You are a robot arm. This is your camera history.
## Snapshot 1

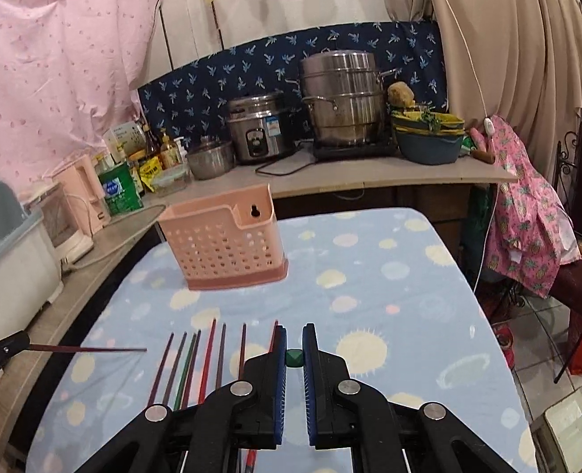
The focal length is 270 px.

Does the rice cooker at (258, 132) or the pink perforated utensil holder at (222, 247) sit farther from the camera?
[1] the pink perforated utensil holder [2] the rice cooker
[2] the rice cooker
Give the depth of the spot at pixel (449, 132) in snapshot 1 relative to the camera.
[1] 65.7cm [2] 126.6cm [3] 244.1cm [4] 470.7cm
[1] 65.7cm
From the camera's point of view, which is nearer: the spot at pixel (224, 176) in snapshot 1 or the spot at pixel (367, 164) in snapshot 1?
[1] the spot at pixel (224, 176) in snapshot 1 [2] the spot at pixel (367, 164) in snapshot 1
[2] the spot at pixel (367, 164) in snapshot 1
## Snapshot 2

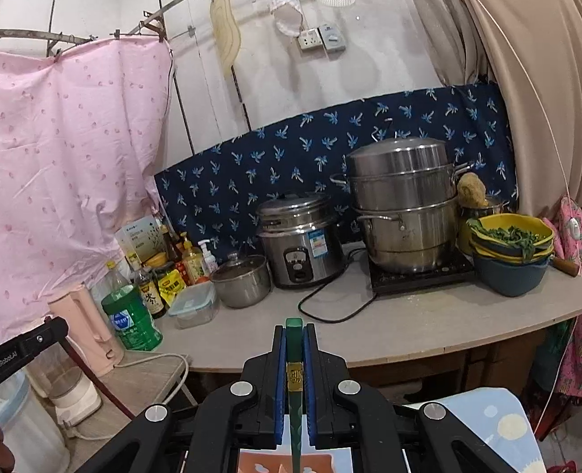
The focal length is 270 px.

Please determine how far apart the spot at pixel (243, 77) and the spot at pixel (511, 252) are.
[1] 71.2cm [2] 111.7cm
[2] 111.7cm
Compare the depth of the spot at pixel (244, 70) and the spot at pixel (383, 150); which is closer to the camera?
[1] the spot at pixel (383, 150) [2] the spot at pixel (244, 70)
[1] the spot at pixel (383, 150)
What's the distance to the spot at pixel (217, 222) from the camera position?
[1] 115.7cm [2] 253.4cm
[1] 115.7cm
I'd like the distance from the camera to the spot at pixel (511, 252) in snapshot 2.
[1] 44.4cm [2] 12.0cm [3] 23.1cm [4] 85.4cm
[1] 44.4cm
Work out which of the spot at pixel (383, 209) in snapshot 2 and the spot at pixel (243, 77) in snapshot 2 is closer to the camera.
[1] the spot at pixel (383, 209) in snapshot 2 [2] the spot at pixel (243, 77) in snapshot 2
[1] the spot at pixel (383, 209) in snapshot 2
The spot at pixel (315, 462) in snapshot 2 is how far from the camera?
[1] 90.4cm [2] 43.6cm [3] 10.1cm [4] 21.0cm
[4] 21.0cm
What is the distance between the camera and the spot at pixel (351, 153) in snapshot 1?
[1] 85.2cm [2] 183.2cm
[1] 85.2cm
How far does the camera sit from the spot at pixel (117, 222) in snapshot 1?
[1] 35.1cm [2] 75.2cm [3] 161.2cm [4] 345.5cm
[2] 75.2cm
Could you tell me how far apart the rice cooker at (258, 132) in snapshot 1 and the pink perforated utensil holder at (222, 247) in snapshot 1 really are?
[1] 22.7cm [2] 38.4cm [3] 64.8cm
[3] 64.8cm
